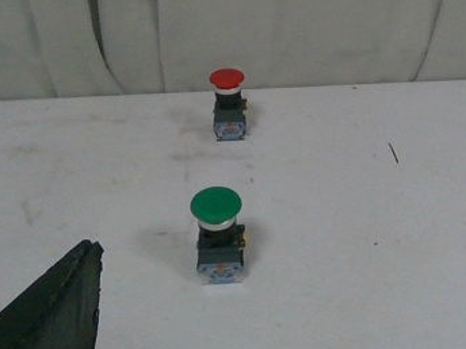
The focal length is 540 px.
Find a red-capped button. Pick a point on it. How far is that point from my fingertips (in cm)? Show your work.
Where the fingertips would meet: at (298, 242), depth ≈ 10.0 cm
Red-capped button: at (229, 77), depth ≈ 58.4 cm
Ahead = object depth − fingertip depth = 58.4 − 10.0 = 48.4 cm
Right of the fingertips ≈ -3.6 cm
Down from the fingertips ≈ -7.0 cm
Total distance = √(ahead² + right² + down²) = √(48.4² + (-3.6)² + (-7.0)²) = 49.0 cm
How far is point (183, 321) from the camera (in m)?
0.400
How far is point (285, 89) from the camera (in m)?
0.711
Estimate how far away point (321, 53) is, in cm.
68.0
